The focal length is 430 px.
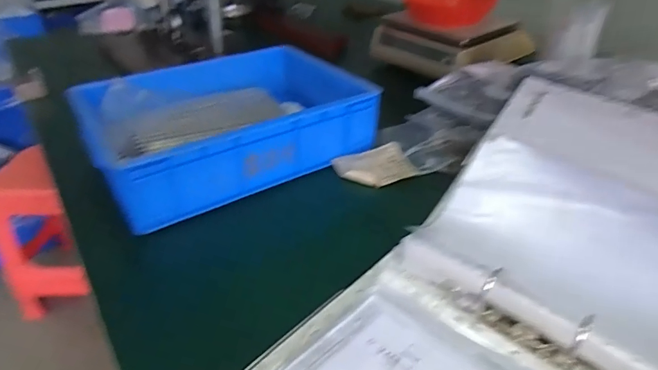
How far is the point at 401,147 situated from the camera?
711mm

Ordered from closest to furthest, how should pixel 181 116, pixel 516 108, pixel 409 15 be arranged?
pixel 516 108, pixel 181 116, pixel 409 15

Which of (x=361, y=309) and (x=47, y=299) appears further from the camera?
(x=47, y=299)

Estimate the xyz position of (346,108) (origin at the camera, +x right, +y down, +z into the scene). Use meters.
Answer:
(0.027, -0.116, 0.650)

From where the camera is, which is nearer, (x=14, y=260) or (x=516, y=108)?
(x=516, y=108)

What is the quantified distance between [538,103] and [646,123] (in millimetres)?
132

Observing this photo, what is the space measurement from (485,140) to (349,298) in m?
0.292

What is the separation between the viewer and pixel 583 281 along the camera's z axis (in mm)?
482

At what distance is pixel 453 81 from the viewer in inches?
29.03

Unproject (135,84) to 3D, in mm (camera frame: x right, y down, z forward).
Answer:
(-317, -165, 705)

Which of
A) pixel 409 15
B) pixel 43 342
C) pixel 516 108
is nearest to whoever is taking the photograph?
pixel 516 108

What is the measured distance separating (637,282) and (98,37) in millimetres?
1237

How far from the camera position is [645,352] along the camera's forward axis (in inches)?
16.46

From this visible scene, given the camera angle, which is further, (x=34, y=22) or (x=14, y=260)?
(x=34, y=22)

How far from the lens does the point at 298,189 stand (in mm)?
688

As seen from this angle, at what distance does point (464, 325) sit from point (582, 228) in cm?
20.2

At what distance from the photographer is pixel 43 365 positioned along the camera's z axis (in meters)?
1.088

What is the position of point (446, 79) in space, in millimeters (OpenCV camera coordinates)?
(204, -183, 743)

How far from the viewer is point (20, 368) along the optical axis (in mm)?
1099

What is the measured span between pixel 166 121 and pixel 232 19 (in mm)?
665

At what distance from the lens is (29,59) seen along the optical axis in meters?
1.053

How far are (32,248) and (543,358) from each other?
4.478ft

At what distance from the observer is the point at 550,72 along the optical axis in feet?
2.119
